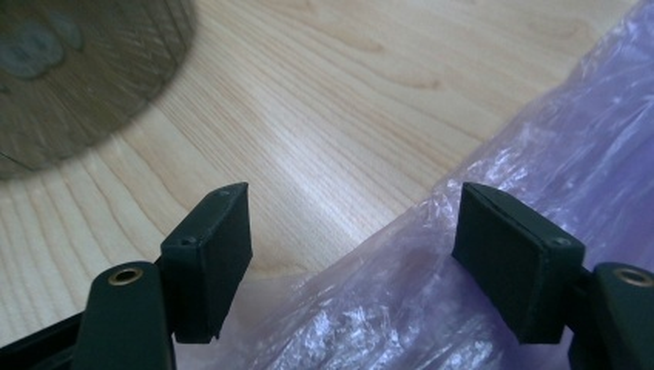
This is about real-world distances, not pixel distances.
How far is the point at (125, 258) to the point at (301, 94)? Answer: approx. 94 mm
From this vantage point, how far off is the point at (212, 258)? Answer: approx. 70 mm
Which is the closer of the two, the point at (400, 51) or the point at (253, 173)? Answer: the point at (253, 173)
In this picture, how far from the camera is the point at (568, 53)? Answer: approx. 149 mm
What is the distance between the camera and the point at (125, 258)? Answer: approx. 118 mm
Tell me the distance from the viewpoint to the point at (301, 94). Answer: approx. 147 mm
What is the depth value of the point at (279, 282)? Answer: approx. 110 mm
